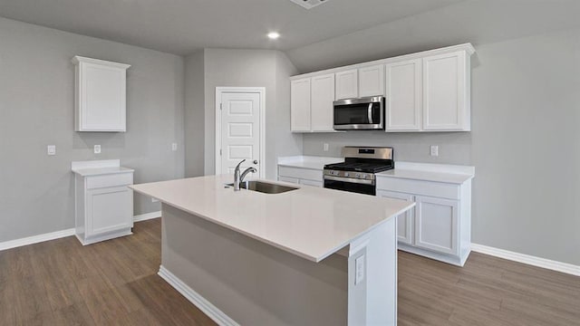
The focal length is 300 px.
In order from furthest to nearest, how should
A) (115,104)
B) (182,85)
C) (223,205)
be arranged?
1. (182,85)
2. (115,104)
3. (223,205)

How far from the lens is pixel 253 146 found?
4676 millimetres

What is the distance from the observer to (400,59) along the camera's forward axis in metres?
3.61

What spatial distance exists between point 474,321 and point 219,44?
4323 millimetres

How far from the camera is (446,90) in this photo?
3.28 meters

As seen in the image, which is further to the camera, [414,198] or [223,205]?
[414,198]

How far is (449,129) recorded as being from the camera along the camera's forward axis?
10.8 feet

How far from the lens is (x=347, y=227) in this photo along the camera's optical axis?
1491 mm

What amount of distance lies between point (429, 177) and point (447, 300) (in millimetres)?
1252

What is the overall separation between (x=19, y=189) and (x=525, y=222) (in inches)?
225

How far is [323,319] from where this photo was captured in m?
1.55

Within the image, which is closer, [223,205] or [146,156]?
[223,205]

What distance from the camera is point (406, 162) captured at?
3947 mm

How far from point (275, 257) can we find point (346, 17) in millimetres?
2837

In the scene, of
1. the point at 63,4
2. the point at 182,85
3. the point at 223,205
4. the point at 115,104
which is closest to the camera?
the point at 223,205

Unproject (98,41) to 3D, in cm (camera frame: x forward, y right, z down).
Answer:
(414, -262, -166)

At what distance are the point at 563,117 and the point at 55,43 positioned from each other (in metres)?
5.74

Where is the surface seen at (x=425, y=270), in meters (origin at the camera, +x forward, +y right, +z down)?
(2.97, 1.33, 1.05)

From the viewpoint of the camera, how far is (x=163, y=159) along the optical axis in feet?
16.0

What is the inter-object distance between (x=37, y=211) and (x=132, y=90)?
2.00m

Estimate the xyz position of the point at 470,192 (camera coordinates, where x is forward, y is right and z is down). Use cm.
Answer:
(343, 204, 33)

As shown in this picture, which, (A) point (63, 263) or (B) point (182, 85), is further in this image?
(B) point (182, 85)

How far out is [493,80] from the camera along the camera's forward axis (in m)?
3.26
